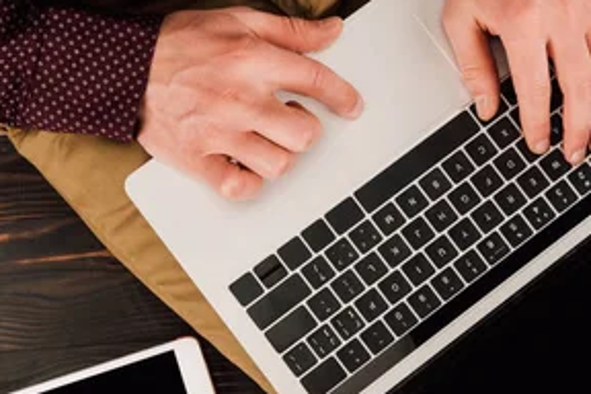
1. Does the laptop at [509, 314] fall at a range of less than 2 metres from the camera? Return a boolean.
True
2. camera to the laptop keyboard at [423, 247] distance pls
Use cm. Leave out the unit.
79.3
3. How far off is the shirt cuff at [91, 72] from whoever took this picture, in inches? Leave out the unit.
31.1
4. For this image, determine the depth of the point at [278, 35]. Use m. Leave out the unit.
0.796
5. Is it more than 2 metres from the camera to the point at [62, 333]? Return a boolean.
False
